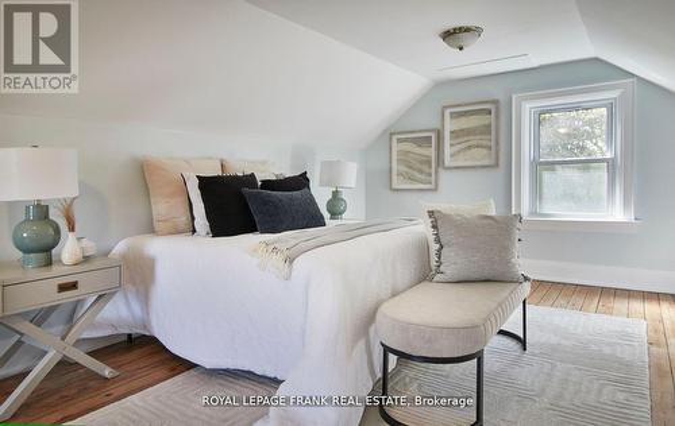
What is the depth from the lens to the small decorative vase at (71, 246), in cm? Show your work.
Edges: (72, 231), (72, 265)
Physical size parallel to the image plane: about 17.2 cm
Apparent size = 265 - 231 = 34 px
Focal length: about 420 px
Depth = focal length * physical size / apparent size = 420 * 17.2 / 34 = 212.5 cm
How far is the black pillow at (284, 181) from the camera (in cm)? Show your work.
Edges: (260, 188), (309, 179)
Physical size parallel to the image plane: about 37.8 cm
Apparent size = sqrt((309 - 260)^2 + (188 - 179)^2) = 50 px
Depth = focal length * physical size / apparent size = 420 * 37.8 / 50 = 317.5 cm
